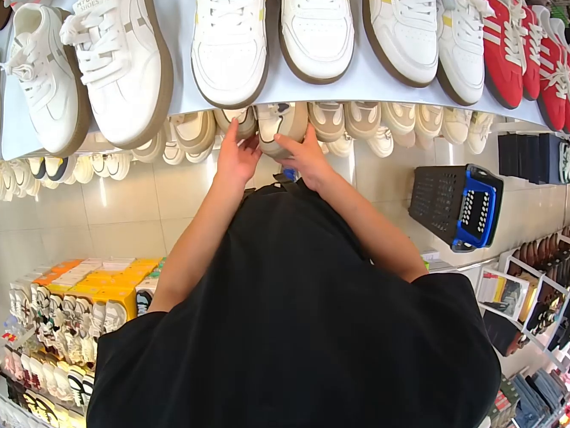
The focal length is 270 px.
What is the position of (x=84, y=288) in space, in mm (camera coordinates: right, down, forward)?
(-1059, 414, 1079)

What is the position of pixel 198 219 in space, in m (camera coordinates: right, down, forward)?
(-0.155, 0.011, 0.460)

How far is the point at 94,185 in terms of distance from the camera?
1403 millimetres

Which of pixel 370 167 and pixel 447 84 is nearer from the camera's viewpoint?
pixel 447 84

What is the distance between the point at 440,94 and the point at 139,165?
1.53m

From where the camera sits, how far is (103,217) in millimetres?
1460

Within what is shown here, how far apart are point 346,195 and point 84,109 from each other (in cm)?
43.2

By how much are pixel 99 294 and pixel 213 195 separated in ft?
3.53

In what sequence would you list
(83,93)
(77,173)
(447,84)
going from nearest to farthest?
(83,93)
(447,84)
(77,173)

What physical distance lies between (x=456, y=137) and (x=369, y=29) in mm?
506

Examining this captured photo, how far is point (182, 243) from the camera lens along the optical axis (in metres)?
0.44

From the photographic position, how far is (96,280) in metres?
1.18

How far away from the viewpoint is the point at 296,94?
274mm

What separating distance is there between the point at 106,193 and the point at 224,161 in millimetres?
1365

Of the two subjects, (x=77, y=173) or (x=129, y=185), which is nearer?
(x=77, y=173)

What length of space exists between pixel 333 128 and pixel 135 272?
1308 mm

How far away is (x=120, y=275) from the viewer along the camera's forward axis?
124.0 cm

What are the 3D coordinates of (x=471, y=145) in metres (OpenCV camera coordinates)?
(0.546, -0.189, 0.604)

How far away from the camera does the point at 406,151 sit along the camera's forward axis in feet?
4.98

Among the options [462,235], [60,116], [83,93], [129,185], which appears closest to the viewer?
[60,116]

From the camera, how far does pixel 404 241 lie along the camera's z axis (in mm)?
421

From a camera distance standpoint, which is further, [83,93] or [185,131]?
[185,131]

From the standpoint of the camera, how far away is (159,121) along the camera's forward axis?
0.25 m
